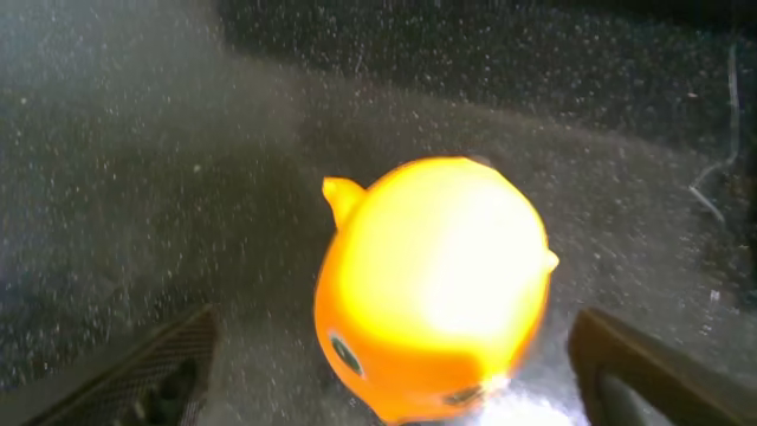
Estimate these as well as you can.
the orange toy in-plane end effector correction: Right by 1.5 centimeters, up by 2.7 centimeters
